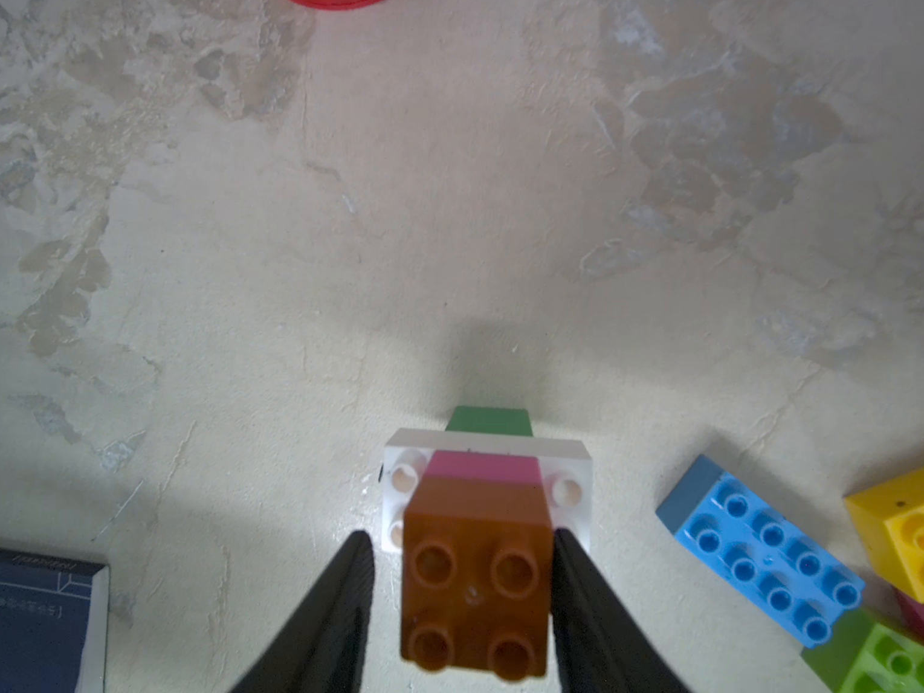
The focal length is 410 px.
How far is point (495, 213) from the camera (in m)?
0.181
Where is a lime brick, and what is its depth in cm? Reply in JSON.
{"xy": [885, 664], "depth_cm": 15.0}
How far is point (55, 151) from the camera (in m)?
0.199
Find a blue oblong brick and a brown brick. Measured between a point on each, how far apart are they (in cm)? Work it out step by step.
Blue oblong brick: at (765, 545), depth ≈ 15.2 cm
Brown brick: at (474, 596), depth ≈ 8.4 cm
Offset across the image ≈ 11.4 cm
Depth offset = 15.2 - 8.4 = 6.8 cm
Straight-line distance = √(offset across the image² + depth offset²) = √(11.4² + 6.8²) = 13.3 cm
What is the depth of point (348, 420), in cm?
18.9
